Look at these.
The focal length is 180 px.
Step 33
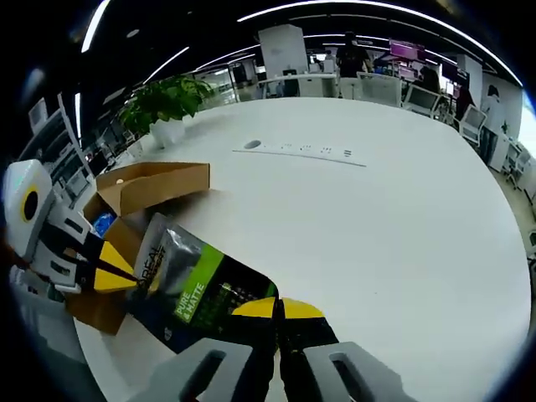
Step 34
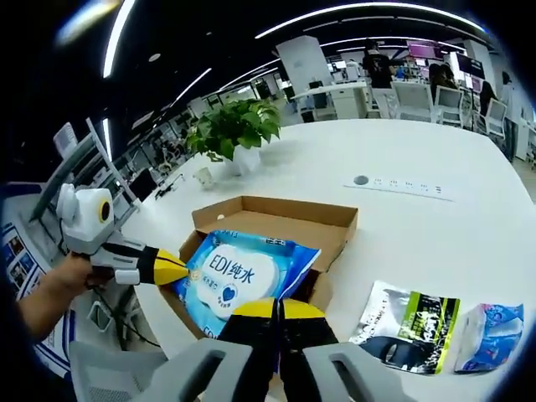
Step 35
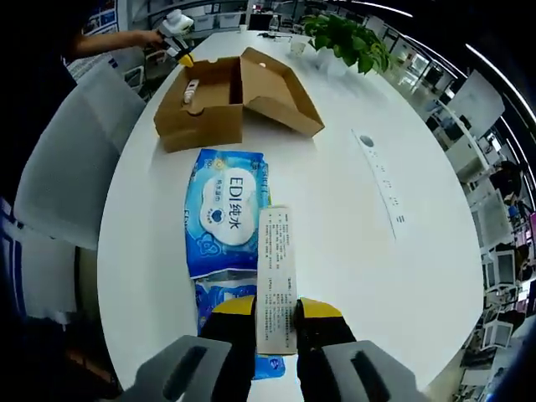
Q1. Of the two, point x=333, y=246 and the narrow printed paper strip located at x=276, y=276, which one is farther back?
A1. Point x=333, y=246 is more distant.

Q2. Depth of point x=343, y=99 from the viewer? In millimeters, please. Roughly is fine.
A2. Approximately 453 mm.

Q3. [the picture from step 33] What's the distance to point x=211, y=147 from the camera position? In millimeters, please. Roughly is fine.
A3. Close to 442 mm.

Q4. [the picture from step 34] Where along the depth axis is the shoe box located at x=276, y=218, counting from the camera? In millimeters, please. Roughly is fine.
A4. It's 397 mm away.

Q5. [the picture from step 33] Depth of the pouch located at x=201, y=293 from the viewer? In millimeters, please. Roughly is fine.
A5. It's roughly 132 mm from the lens.

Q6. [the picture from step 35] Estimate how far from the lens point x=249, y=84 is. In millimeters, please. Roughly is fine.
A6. Approximately 276 mm.

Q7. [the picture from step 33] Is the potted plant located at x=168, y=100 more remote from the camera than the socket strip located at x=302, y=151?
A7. yes

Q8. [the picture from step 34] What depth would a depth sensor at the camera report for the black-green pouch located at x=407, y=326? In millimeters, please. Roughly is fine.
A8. Depth: 157 mm.

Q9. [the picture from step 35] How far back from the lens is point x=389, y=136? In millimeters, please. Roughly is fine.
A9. 423 mm, roughly.

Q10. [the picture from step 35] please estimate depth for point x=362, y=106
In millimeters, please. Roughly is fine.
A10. Somewhere near 466 mm.

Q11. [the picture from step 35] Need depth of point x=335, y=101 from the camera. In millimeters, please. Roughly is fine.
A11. It's 437 mm away.

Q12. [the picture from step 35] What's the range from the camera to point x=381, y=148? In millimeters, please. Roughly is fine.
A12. 386 mm from the camera.

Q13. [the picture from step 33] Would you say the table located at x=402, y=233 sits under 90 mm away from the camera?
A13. no

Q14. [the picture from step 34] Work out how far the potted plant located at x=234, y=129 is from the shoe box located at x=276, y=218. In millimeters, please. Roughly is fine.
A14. About 360 mm.

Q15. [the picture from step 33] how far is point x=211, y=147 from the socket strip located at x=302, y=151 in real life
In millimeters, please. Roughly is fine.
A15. I'd say 262 mm.

